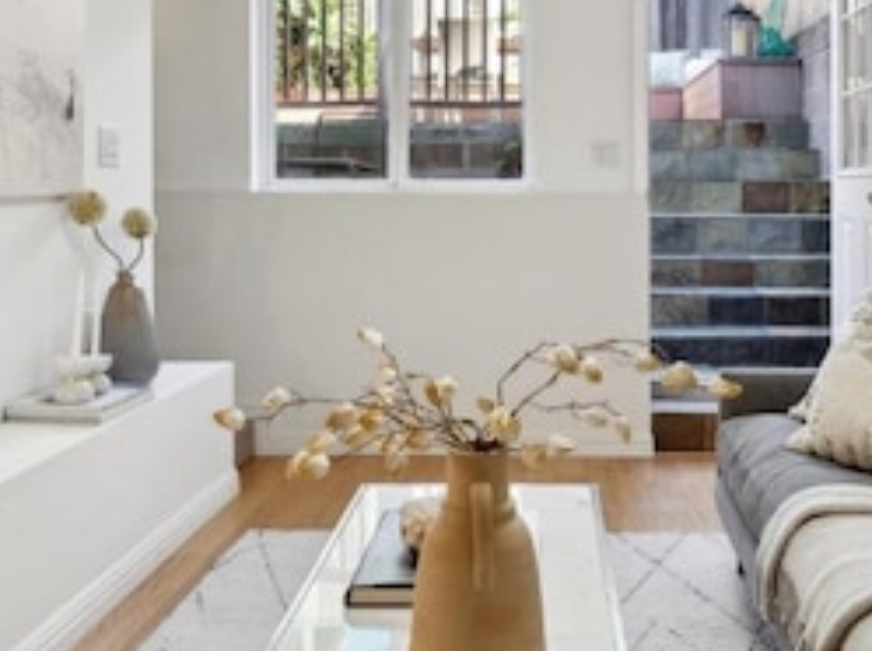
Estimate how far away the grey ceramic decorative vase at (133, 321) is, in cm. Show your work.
Opposite edges: (117, 273), (141, 388)
Actual span: about 36.0 cm
Span in pixels = sqrt((141 - 117)^2 + (388 - 273)^2) = 117 px
Focal length: about 1180 px
Distance = focal length * actual span / span in pixels = 1180 * 36.0 / 117 = 363.1 cm
